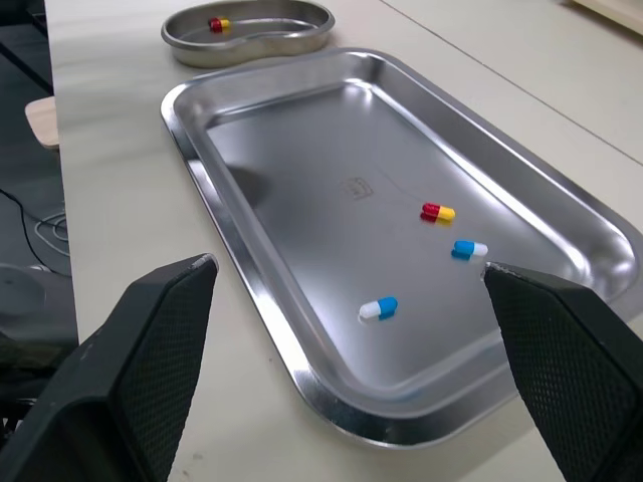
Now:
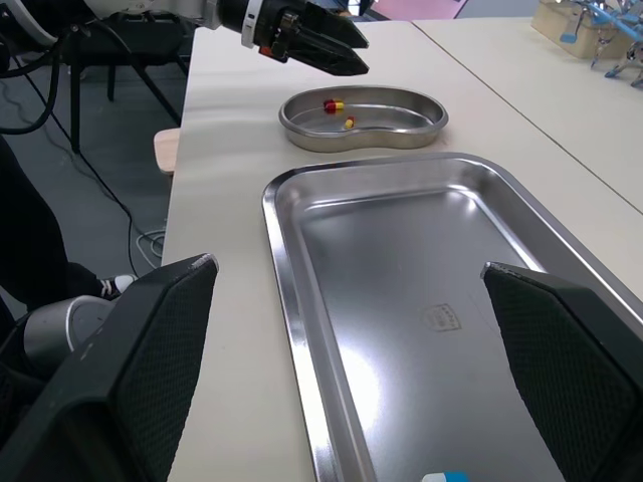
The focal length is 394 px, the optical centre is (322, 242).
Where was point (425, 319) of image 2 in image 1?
[341, 192]
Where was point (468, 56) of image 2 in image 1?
out of view
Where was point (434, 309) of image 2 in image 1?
[348, 183]
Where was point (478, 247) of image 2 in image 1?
[379, 128]
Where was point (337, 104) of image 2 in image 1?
[222, 22]
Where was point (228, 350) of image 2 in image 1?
[159, 253]
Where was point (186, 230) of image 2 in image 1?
[86, 159]
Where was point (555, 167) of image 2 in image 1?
[437, 55]
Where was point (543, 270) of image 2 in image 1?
[437, 137]
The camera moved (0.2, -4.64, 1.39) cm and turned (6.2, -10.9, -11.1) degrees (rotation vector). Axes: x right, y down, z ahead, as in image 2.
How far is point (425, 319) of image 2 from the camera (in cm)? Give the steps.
In image 1: (341, 192)
Lens distortion: small
With the camera's turn undone = (341, 192) rotated by (-6.2, 10.9, 11.1) degrees = (422, 246)
Shift in y = 246 - 319 = -73 px
Pixels from centre = 246 - 242 = 4 px
Depth = (focal length × move down - pixels from centre × move ahead) / shift = (394 × (-4.64) - 4 × 1.39) / (-73) = (-1828.16 - 5.56) / (-73) = -1833.72 / (-73) = 25.1 cm
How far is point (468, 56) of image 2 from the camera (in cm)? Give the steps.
In image 1: out of view, so can't triangulate
Estimated depth ≈ 62.1 cm
